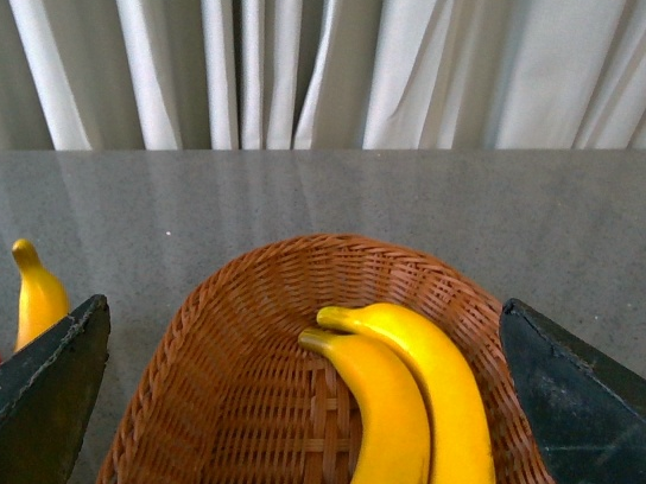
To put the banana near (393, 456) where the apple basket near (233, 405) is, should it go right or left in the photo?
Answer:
Left
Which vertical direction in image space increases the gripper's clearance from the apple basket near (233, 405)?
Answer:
Up
